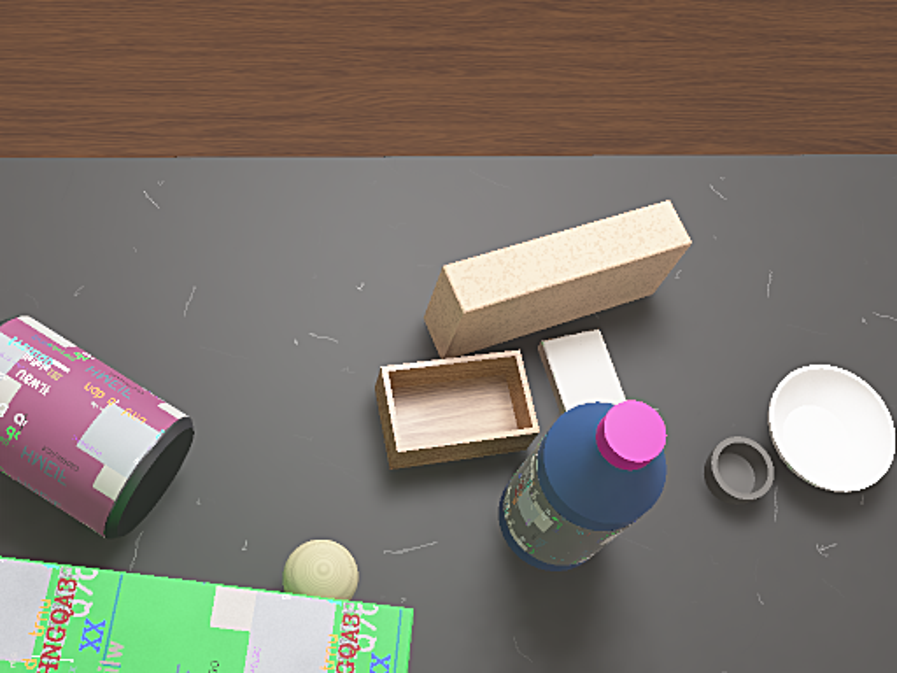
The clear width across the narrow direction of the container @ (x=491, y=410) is 4 cm.
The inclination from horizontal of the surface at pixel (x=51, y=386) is 7°.
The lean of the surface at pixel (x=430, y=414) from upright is 90°.
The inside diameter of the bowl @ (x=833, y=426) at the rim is 8 cm.
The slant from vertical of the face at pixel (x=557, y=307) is 0°.
